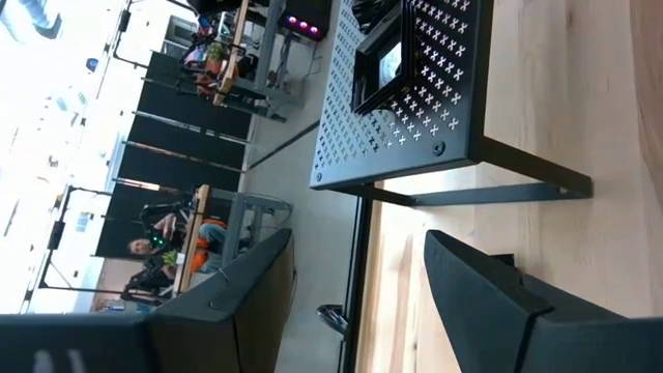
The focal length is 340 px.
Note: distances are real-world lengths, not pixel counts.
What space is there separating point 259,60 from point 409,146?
344.5 cm

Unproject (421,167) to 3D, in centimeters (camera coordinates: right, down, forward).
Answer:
(5.7, -1.5, 22.0)

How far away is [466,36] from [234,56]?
3375 millimetres

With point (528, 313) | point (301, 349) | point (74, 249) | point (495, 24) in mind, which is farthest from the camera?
point (74, 249)

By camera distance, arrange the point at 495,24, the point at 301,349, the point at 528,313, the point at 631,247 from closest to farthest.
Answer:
the point at 528,313
the point at 631,247
the point at 495,24
the point at 301,349

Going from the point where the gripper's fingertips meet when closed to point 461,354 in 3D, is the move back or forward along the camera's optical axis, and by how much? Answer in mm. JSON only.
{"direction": "back", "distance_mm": 26}

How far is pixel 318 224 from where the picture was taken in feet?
8.634

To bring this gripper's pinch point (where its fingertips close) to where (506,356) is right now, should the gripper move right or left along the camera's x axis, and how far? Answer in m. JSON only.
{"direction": "right", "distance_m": 0.024}

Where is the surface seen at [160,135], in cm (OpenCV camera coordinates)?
(-211.7, -66.2, 406.8)

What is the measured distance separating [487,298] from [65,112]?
4.549 meters

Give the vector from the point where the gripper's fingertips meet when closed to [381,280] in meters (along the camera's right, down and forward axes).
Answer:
(0.054, 0.103, 0.340)

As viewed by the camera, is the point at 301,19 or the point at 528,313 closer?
the point at 528,313

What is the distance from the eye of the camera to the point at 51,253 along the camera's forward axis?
2.794 metres

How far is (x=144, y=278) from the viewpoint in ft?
10.117

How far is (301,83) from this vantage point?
3.707m

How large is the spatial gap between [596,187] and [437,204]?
16.0cm

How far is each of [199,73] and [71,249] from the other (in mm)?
2141

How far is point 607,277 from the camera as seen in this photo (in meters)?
0.230

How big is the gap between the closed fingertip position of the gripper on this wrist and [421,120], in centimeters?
14.5

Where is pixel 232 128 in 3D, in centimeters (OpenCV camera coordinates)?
(-135.1, -80.8, 447.7)

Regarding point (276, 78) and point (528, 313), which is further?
point (276, 78)

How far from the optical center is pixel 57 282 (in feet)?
9.635

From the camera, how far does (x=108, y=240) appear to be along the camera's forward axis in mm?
3527

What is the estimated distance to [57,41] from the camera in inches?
133.09

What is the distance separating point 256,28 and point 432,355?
3.748 meters

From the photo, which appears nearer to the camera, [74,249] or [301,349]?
[301,349]

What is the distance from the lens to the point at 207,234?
9.299ft
